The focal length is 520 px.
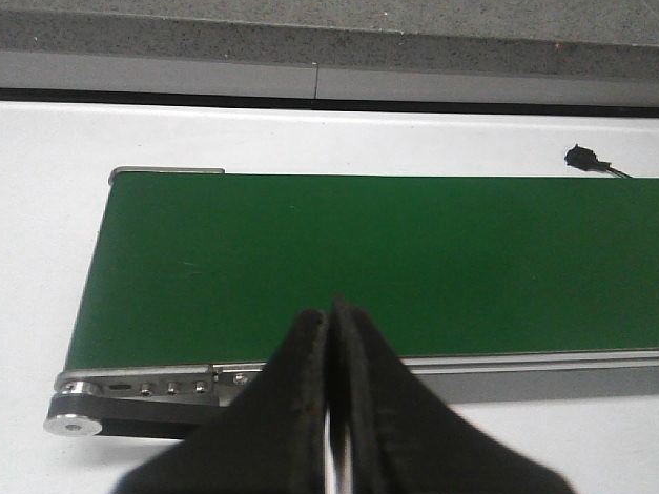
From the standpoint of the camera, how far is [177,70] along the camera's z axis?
500 millimetres

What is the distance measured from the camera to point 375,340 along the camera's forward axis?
0.096 m

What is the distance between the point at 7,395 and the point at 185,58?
320 mm

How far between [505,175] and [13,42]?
47.4 centimetres

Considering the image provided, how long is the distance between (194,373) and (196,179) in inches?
5.87

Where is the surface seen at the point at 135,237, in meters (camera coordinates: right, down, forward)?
(-0.126, -0.007, 0.337)

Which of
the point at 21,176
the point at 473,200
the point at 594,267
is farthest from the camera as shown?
the point at 21,176

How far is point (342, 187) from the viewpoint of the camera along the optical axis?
386 mm

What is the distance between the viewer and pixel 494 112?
0.580 metres

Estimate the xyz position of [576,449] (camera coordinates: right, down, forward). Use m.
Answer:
(0.163, 0.134, 0.353)

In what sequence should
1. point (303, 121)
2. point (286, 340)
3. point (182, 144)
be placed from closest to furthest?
1. point (286, 340)
2. point (182, 144)
3. point (303, 121)

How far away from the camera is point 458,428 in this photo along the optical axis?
0.068 m

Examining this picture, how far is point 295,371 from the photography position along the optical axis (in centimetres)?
8.4

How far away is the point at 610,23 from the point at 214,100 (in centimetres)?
41.9

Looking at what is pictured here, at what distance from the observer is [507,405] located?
14.44 inches

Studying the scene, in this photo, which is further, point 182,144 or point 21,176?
point 182,144

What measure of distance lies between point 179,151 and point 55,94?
14.6 cm

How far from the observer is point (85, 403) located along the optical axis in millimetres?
268

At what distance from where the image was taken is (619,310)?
343 mm

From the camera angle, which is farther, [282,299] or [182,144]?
[182,144]

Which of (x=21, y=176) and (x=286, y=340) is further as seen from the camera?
(x=21, y=176)

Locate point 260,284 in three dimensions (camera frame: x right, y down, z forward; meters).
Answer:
(-0.043, 0.023, 0.325)

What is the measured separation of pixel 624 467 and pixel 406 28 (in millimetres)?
396
